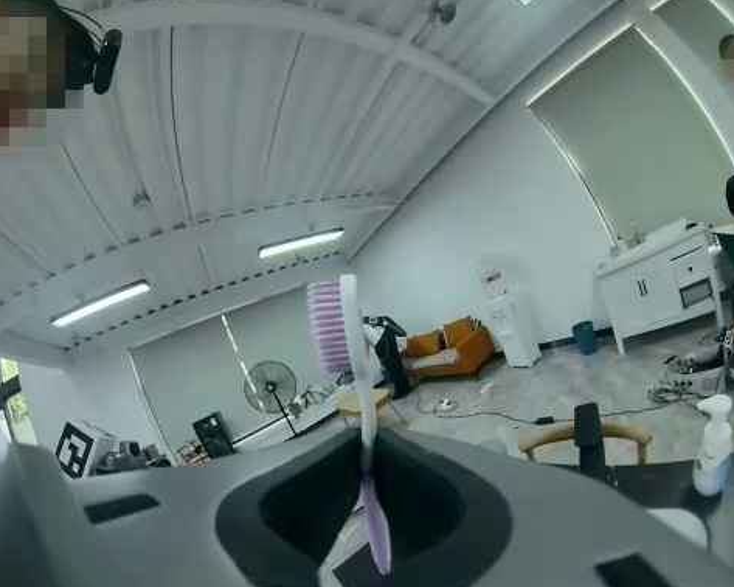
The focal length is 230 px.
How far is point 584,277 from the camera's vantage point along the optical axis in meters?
1.840

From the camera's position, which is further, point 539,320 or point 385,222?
point 385,222

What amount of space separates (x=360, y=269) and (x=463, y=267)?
2.260 metres

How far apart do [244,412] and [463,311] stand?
12.372 ft

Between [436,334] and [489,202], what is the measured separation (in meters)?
1.946

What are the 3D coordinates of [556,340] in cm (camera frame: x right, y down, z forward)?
(214.3, 49.5, 218.3)

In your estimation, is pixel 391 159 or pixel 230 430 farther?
pixel 230 430

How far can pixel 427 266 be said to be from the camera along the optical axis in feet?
11.288

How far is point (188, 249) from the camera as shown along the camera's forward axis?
7.450 feet

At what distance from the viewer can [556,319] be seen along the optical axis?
2151mm

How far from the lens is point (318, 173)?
229.0 cm

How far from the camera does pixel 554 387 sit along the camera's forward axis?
1.591m

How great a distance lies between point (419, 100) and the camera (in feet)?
6.011

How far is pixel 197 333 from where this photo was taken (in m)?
3.383

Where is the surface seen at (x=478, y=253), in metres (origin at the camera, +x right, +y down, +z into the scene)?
(1.385, -0.509, 2.752)

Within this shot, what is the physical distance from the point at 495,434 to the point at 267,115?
2.894 meters

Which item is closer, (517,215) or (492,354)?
(517,215)
